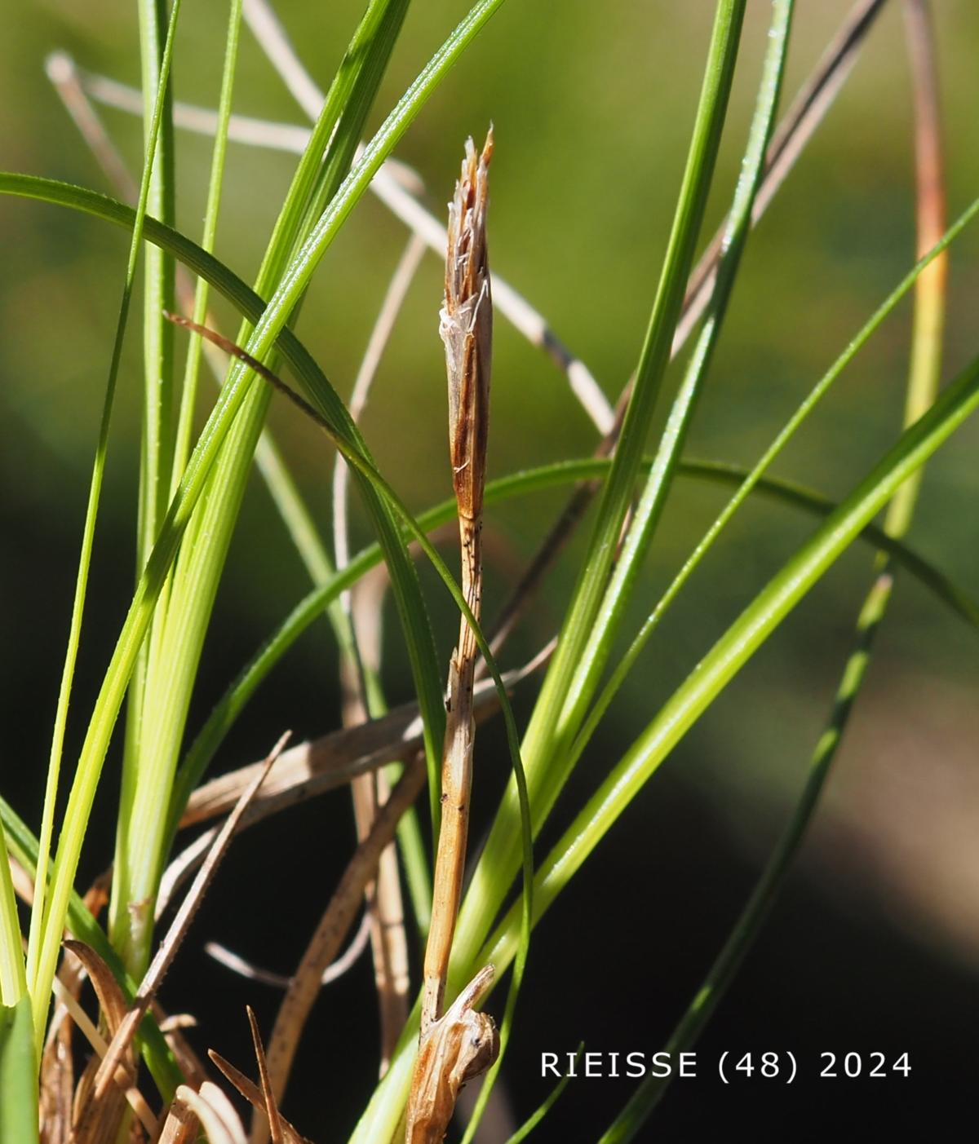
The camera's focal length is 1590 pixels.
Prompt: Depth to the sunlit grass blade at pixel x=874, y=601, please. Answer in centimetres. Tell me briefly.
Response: That's 10.7 cm.

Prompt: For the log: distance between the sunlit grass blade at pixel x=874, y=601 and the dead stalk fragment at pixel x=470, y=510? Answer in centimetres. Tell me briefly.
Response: Approximately 4.1 cm.

